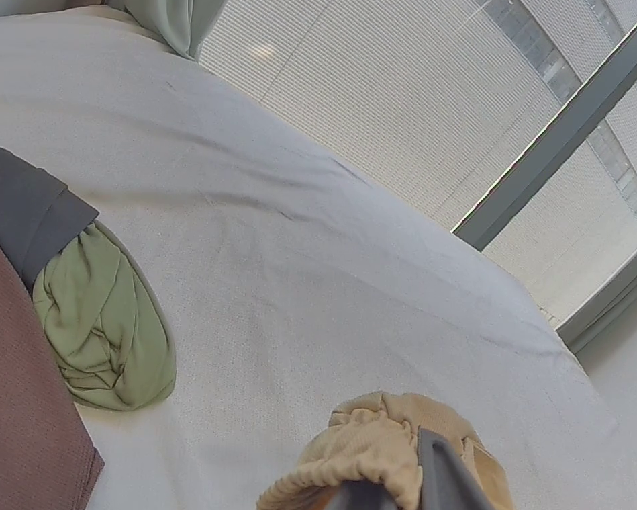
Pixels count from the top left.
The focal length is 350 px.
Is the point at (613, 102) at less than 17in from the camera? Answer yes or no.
no

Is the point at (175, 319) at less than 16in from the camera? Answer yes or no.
yes

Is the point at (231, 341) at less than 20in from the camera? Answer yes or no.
yes

